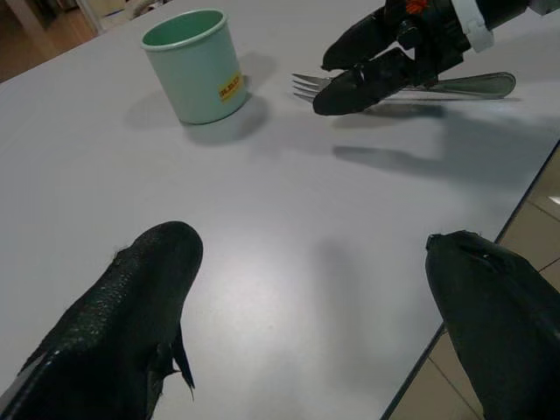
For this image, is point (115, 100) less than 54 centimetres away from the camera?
Yes.
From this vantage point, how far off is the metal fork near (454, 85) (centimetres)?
Its depth is about 30.0 centimetres.
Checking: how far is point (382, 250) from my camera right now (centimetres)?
Its depth is about 21.6 centimetres.
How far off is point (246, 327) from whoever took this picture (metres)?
Around 0.200 metres.
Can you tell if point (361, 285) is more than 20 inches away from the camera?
No.
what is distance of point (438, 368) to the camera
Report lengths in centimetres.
Approximately 17.1 centimetres.
